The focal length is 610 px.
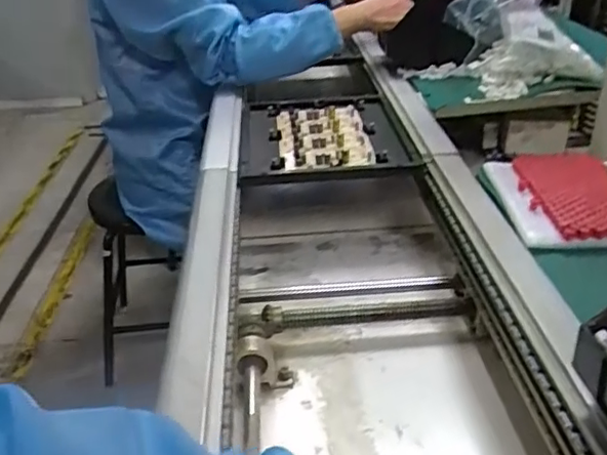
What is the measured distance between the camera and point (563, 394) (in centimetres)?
43.9

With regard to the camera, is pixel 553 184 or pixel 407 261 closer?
pixel 553 184

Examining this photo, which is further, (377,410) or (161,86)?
(161,86)

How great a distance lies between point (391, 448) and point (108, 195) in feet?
3.041

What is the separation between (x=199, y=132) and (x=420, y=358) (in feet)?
2.252

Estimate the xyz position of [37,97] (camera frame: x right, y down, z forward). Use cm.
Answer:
(-114.1, -55.6, 261.8)

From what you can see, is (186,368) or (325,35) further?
(325,35)

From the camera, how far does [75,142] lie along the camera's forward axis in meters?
2.469

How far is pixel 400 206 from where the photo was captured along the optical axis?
93.6 cm

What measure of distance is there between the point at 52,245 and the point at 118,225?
0.818 meters

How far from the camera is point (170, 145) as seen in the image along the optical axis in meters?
1.162

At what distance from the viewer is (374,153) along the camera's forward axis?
2.617ft

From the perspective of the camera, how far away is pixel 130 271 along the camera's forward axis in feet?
5.350

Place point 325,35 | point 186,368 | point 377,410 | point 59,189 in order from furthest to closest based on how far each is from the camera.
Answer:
point 59,189
point 325,35
point 377,410
point 186,368

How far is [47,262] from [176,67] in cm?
103.6

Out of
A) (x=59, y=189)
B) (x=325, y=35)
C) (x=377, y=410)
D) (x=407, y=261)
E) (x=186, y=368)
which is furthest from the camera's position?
(x=59, y=189)

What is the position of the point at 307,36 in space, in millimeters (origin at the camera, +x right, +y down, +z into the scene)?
(6, -328, 1047)

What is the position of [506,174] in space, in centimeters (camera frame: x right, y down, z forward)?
(23.5, -6.1, 71.0)

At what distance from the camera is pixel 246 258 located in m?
0.777

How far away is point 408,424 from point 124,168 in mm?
924

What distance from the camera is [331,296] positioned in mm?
671

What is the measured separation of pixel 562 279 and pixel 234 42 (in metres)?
0.682

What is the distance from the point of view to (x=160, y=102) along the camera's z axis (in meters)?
1.125
